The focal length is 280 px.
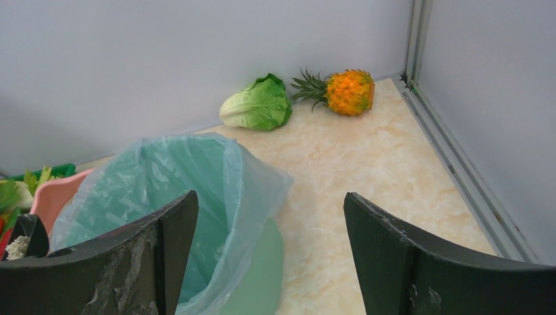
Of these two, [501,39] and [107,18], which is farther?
[107,18]

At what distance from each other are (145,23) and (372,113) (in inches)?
20.60

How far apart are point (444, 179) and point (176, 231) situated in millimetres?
539

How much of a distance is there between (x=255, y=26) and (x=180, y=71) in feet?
0.664

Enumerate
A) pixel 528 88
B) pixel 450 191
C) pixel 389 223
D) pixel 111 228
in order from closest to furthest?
pixel 389 223
pixel 111 228
pixel 528 88
pixel 450 191

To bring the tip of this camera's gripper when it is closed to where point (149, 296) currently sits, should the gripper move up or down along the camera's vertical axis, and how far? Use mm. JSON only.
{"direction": "down", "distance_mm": 24}

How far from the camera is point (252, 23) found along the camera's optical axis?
0.595 m

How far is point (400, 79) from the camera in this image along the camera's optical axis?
731 mm

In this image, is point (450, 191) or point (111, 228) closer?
point (111, 228)

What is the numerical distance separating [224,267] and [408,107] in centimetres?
59.6

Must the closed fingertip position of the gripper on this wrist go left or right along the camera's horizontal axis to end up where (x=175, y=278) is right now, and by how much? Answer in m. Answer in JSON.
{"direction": "left", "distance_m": 0.038}

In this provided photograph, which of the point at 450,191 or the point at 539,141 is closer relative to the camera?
the point at 539,141

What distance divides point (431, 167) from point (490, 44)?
8.84 inches

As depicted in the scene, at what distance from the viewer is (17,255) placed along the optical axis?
37.4cm

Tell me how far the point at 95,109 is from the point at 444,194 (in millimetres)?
811

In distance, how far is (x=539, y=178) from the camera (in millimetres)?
422

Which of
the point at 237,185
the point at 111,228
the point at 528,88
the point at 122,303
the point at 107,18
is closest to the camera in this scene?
the point at 122,303

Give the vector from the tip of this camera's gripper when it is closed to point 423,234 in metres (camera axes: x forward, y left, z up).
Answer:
(-0.058, -0.051, -0.004)

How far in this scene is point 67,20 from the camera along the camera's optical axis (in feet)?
1.793

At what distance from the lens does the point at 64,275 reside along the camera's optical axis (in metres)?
0.055

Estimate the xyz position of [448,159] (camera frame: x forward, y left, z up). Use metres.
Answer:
(0.571, -0.345, 0.001)

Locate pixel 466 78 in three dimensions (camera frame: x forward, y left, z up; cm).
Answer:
(53.1, -35.6, 15.3)

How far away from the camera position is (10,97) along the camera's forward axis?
65.6cm

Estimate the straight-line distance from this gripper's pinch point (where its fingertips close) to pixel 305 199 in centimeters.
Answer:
43.1

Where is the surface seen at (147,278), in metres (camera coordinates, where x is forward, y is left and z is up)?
(0.090, 0.042, -0.038)

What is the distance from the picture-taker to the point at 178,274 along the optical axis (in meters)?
0.118

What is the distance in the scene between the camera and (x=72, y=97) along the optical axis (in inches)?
26.59
